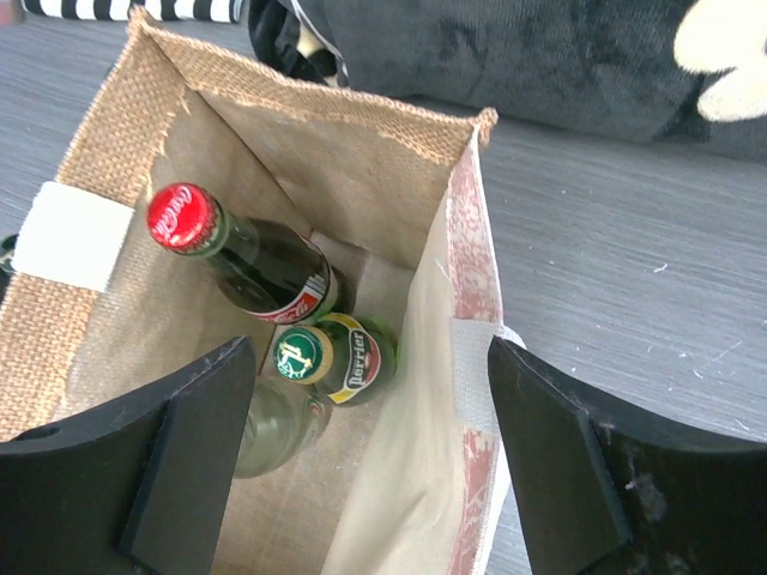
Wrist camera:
How far ahead of the fingertips, along the gripper's axis, is the cola bottle at <257, 268>? Reply in plain English.

The cola bottle at <257, 268> lies ahead of the gripper tips, along the gripper axis, by 7.5cm.

Left of the end effector or right of it, where's the cola bottle at <257, 268>? Reply in plain English.

The lateral correction needed for the cola bottle at <257, 268> is to the left.

